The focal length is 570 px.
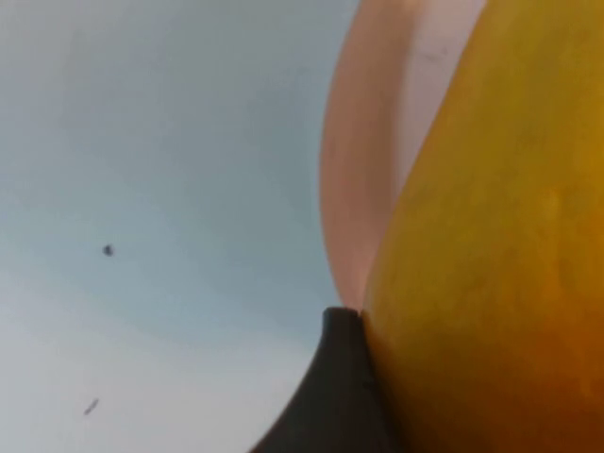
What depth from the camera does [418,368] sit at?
8.3 centimetres

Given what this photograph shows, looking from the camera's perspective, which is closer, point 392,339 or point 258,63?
point 392,339

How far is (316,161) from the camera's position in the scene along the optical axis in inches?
6.69

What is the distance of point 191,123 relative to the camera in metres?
0.169

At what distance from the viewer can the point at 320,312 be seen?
18.0 cm

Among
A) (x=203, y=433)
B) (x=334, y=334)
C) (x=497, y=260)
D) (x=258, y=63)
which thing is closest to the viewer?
(x=497, y=260)

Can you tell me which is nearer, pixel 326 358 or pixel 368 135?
pixel 326 358

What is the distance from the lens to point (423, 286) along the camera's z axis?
0.084 m

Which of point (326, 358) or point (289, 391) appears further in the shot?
point (289, 391)

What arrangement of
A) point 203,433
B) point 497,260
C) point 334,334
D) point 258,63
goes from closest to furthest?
point 497,260, point 334,334, point 258,63, point 203,433

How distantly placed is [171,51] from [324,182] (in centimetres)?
5.8

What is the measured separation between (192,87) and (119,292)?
6.7 centimetres

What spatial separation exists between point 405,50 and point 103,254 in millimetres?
108

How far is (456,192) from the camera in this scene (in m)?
0.082

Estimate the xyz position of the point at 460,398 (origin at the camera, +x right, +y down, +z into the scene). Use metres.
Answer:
(0.022, 0.022, 0.079)

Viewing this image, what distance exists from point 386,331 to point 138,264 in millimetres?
109

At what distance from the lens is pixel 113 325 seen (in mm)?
183

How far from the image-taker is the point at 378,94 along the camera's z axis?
163 millimetres

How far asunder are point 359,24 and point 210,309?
0.095 metres

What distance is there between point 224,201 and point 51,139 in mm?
54

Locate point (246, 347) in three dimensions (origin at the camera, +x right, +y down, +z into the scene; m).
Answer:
(-0.017, 0.035, 0.183)

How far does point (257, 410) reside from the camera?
18.8 cm

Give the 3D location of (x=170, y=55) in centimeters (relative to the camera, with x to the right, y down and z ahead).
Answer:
(-3.7, -5.3, 16.5)
